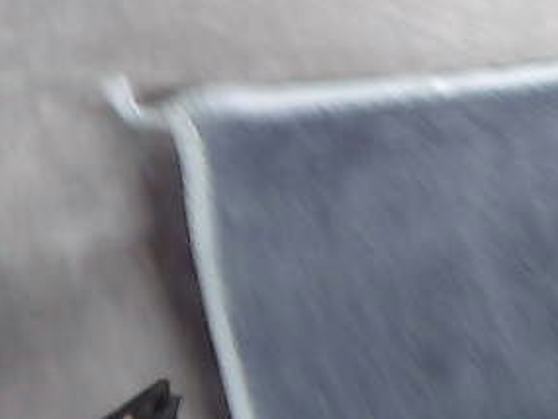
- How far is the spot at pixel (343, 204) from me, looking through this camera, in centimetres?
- 26.1 cm
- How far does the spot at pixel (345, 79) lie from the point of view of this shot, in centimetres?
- 27.8 cm
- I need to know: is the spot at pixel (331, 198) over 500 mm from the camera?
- nope
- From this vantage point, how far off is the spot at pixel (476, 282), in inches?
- 10.7 in
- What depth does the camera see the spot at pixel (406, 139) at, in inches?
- 11.0 in
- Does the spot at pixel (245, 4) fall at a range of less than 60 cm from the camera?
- yep
